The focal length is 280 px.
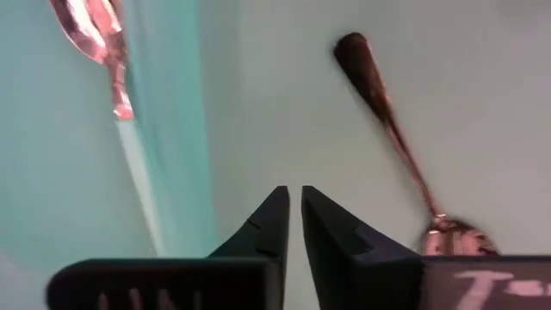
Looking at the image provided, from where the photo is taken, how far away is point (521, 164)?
147 millimetres

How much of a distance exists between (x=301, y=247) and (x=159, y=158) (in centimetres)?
10.4

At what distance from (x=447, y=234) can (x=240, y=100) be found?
0.14 m

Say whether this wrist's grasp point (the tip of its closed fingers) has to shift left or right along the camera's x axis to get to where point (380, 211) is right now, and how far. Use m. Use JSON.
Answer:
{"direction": "right", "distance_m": 0.052}

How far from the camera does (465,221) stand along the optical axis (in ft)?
0.53

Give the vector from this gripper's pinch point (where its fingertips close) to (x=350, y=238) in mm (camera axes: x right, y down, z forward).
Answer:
(8, 2, -43)

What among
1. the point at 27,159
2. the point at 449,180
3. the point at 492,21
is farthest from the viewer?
the point at 27,159

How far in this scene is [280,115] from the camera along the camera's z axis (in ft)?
0.50

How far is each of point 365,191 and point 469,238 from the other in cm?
6.7

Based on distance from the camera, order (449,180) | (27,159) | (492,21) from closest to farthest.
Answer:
1. (492,21)
2. (449,180)
3. (27,159)

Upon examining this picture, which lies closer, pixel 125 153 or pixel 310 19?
pixel 310 19

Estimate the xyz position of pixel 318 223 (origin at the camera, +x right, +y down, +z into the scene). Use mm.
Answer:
(13, 20, 82)

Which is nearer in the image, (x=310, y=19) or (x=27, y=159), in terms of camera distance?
(x=310, y=19)

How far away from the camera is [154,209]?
179mm

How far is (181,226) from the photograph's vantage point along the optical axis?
0.594 ft

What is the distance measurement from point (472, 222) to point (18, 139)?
0.28m

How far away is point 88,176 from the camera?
0.577 ft

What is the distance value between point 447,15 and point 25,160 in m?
0.25

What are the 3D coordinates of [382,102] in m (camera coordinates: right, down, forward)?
(0.056, -0.027, 0.145)

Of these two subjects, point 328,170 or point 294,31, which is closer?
point 294,31

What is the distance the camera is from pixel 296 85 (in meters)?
0.15

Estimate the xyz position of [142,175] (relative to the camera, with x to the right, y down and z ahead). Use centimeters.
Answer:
(-8.1, 1.3, 17.1)

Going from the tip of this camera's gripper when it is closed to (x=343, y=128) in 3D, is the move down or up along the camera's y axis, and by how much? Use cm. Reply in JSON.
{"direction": "up", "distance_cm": 3.2}

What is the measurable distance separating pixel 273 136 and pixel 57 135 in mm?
132

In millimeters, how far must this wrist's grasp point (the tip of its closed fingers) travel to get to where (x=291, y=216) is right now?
66

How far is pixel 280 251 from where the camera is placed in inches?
2.40

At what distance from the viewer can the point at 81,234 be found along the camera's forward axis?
0.632 feet
